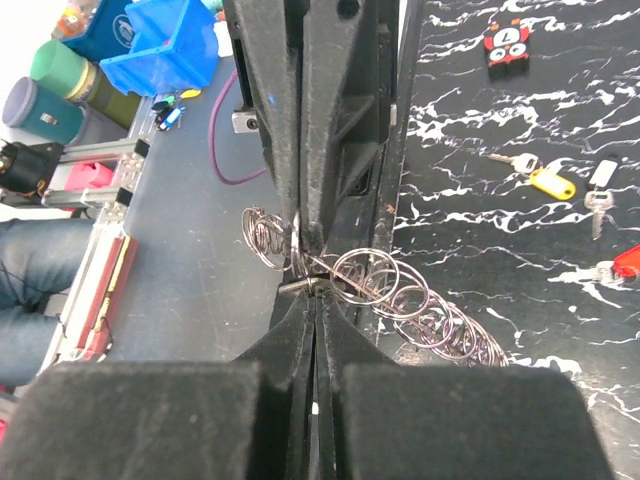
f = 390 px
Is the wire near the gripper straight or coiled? The wire is coiled into many loops.
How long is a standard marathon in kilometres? A standard marathon is 42.195 kilometres long.
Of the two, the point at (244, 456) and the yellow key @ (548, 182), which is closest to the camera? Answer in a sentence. The point at (244, 456) is closest.
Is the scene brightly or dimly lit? The scene is brightly lit, and the upper left background looks washed out.
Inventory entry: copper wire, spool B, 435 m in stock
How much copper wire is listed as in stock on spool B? The entry lists 435 m of copper wire on spool B.
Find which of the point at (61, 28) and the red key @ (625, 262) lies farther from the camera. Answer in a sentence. The more distant is the point at (61, 28).
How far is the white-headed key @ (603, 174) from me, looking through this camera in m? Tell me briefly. Somewhere near 0.413 metres.
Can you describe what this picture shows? A dark robotic gripper is at a tangle of coiled copper-coloured wire above a black, white-veined surface with several keys on it, while containers and part of a seated person can be seen at the left.
